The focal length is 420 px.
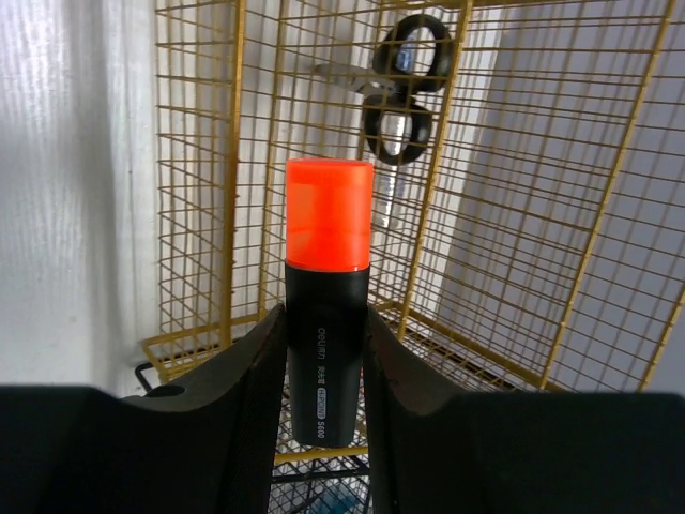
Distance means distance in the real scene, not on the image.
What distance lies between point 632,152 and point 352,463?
0.380 meters

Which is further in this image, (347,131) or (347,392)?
(347,131)

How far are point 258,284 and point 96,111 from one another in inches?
6.18

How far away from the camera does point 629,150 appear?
393 millimetres

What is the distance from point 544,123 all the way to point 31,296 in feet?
1.545

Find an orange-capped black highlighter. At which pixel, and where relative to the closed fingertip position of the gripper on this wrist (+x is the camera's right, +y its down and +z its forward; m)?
(328,225), offset (0.002, -0.027, -0.029)

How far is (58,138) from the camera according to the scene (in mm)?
209

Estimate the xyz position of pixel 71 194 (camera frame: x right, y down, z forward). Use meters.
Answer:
(-0.144, -0.037, 0.221)

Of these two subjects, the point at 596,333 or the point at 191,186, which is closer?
the point at 191,186

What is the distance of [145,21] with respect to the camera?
217mm

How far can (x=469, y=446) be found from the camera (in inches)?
1.25

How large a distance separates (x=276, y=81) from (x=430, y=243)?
0.886 feet

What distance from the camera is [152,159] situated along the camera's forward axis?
24.2 centimetres

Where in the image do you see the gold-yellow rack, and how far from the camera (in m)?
[214,161], 0.265 m

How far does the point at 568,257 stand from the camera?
44.4 centimetres

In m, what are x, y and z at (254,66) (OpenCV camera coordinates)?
(-0.056, -0.123, 0.262)

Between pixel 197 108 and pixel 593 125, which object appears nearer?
pixel 197 108

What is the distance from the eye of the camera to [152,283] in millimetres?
268

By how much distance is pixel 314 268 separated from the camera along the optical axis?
12.4 centimetres
